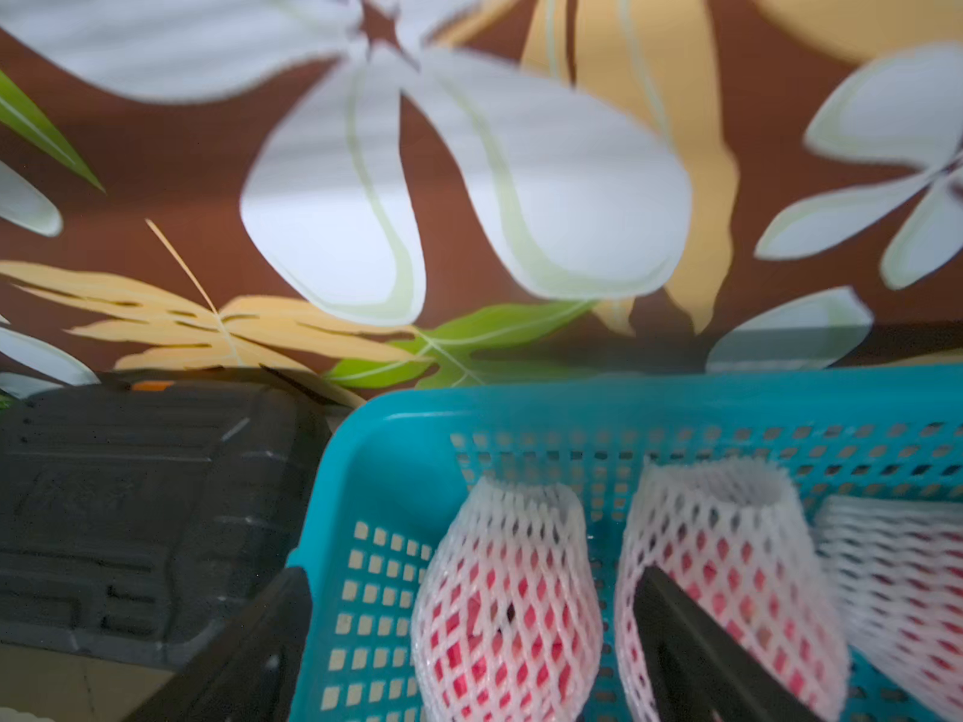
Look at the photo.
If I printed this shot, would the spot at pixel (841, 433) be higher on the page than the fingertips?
Yes.
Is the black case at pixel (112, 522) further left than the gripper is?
Yes.
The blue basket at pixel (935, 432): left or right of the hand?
right
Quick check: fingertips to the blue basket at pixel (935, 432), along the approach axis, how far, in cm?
6.1
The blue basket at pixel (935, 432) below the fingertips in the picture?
No.
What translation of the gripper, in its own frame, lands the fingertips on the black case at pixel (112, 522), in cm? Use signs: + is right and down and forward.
-19.3, 8.2, 9.4
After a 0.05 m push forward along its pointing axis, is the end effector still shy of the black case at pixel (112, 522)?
Yes.
